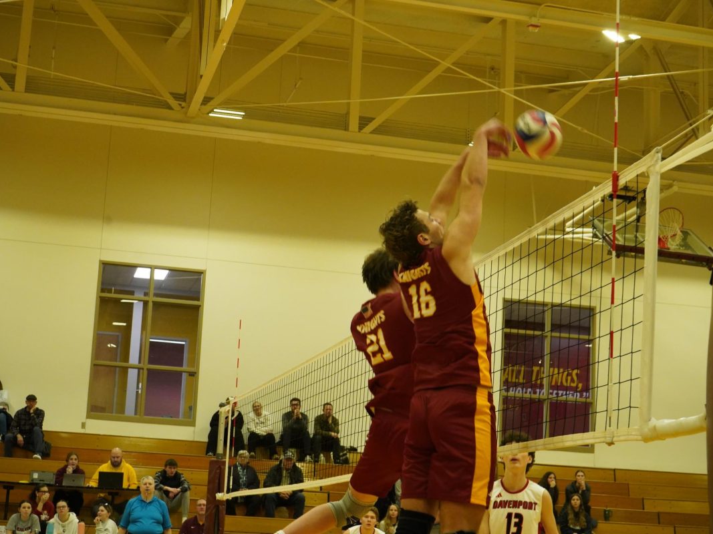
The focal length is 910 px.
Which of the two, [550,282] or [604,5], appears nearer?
[604,5]

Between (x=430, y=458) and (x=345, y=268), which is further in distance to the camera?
(x=345, y=268)

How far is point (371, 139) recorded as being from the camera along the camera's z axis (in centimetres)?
1874

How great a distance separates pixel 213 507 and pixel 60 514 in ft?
14.2

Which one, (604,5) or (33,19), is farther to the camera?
(33,19)

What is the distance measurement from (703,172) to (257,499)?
12.5 m

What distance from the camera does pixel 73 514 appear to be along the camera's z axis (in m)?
14.1

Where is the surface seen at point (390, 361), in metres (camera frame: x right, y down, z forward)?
(0.20, 0.57, 5.42)

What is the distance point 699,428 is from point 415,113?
18.5 m

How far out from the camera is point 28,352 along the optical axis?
62.4 ft

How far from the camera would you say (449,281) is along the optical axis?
440cm

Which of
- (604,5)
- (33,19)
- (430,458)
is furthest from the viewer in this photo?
(33,19)

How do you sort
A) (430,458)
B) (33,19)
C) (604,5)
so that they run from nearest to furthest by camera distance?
(430,458), (604,5), (33,19)

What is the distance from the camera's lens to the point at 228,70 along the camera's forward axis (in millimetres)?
20675

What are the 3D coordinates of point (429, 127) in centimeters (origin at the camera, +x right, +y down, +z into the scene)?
(167, -320, 2075)

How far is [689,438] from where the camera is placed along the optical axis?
21423mm

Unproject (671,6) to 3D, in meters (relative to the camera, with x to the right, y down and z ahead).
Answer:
(5.97, -4.94, 17.23)

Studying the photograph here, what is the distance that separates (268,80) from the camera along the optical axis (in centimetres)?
2092

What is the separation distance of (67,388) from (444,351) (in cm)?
1611

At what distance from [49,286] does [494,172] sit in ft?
34.0

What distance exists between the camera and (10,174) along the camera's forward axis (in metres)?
19.5

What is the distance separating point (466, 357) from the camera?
4408 millimetres

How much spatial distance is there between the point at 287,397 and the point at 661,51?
10901 mm
